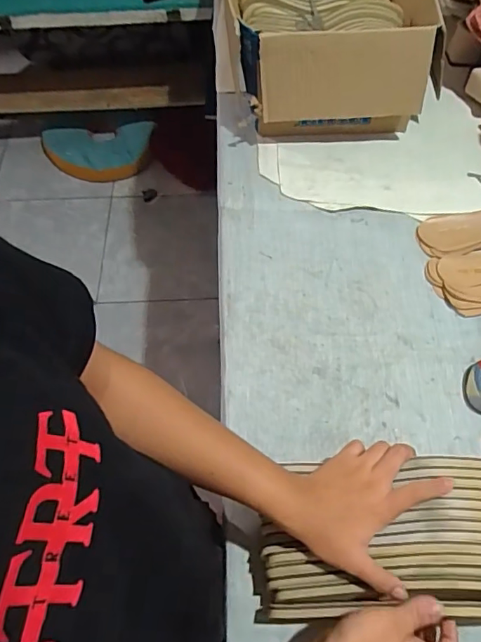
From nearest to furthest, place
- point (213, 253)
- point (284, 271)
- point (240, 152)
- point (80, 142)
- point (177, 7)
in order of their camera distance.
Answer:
point (284, 271), point (240, 152), point (177, 7), point (213, 253), point (80, 142)

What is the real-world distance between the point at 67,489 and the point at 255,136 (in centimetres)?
65.3

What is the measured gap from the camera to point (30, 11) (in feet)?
3.66

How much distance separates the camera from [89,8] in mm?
1145

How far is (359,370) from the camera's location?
1.953 ft

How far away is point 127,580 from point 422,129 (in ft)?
2.45

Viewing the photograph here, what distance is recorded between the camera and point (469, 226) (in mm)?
669

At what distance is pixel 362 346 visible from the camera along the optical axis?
0.61 m

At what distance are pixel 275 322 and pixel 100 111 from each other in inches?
48.65

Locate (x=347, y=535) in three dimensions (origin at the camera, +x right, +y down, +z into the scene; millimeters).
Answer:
(91, 180, 431)

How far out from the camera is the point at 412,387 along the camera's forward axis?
1.922 ft

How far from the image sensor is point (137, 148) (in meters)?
1.70

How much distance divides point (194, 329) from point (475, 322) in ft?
3.18

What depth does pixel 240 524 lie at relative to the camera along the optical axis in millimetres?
526

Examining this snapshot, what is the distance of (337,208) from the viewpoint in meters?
0.70

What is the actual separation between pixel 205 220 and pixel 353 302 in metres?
1.00

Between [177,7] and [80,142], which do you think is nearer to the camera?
[177,7]

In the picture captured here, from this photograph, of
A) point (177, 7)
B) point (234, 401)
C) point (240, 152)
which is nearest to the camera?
point (234, 401)

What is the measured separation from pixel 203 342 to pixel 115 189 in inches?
23.90

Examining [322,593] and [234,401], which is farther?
[234,401]

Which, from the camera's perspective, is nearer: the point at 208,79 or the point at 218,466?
the point at 218,466

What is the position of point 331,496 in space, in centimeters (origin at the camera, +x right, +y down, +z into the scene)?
(8.0, 15.2, 44.3)

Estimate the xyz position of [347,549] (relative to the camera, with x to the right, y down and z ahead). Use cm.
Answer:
(9.1, 19.1, 42.9)
